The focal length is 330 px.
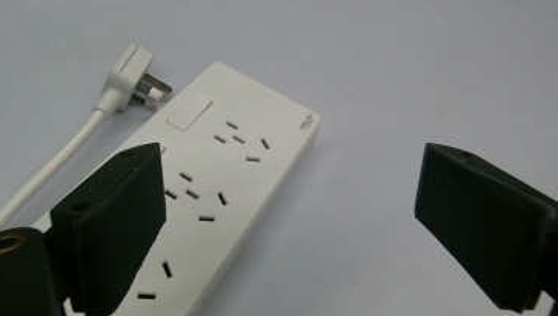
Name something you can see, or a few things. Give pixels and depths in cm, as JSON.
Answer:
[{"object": "plug", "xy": [132, 86], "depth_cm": 20.2}, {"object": "white power strip", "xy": [228, 198], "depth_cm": 17.4}]

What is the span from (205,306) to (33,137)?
0.152 meters

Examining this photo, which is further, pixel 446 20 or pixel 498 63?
pixel 446 20

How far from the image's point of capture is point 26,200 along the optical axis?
16.5cm

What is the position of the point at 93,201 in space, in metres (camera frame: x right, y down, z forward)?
(-0.040, 0.009, 0.070)

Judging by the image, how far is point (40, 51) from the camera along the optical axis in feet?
0.801

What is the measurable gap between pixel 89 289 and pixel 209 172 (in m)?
0.115

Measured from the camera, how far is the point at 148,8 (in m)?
0.291

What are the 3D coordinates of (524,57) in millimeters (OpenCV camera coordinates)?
(242, -99, 334)

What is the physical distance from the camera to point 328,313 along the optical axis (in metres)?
0.175

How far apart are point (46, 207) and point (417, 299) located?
21.3 centimetres

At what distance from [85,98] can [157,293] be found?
153mm

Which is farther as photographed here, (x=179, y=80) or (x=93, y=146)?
(x=179, y=80)

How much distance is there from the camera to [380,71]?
28.8 centimetres

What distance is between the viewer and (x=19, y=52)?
0.240 m

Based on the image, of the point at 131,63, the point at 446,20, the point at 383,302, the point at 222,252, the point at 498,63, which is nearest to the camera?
the point at 222,252

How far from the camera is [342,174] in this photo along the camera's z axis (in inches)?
8.83

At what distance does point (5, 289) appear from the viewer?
52mm
